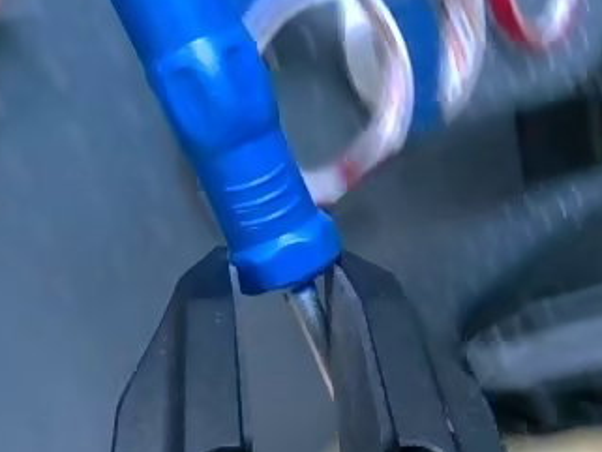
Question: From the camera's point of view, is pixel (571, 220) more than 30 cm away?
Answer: yes

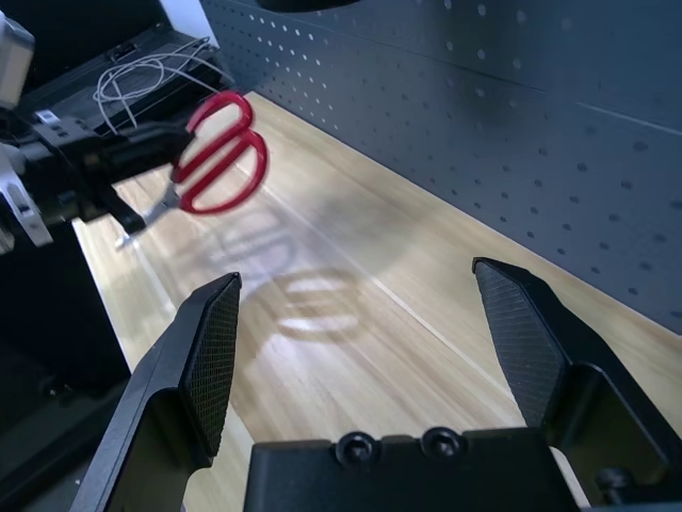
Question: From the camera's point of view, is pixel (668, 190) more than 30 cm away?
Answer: no

